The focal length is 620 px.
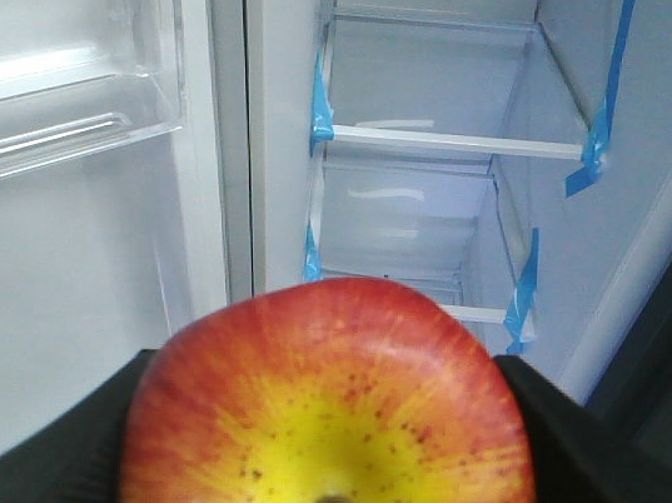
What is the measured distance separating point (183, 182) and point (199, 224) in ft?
0.129

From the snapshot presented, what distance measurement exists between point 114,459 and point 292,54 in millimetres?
445

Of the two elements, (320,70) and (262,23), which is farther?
(320,70)

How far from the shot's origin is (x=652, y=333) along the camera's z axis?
58.1cm

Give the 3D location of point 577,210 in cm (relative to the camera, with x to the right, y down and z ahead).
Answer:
(26.9, -4.5, 69.2)

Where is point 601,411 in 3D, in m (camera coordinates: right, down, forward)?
(0.285, 0.172, 0.671)

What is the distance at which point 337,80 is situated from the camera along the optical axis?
937 millimetres

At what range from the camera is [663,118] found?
0.530 meters

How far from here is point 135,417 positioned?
0.090 meters

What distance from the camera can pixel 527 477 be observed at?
90 millimetres

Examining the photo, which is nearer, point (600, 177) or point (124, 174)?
point (124, 174)

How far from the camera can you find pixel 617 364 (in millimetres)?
637

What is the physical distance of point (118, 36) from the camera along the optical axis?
0.985ft

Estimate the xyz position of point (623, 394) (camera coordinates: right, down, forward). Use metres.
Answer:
(0.291, 0.145, 0.633)

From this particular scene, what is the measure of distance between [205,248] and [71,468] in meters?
0.334

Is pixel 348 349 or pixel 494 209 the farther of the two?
pixel 494 209

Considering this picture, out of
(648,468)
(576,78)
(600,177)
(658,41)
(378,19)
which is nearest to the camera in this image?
(648,468)

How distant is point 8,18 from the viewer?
279 mm

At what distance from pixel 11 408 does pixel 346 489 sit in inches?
16.42

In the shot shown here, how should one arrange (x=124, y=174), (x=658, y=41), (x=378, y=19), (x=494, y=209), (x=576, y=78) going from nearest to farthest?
(x=124, y=174), (x=658, y=41), (x=576, y=78), (x=378, y=19), (x=494, y=209)

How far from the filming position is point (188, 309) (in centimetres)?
43.5

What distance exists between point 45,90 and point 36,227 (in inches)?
4.10

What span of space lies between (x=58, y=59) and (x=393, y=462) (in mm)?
281
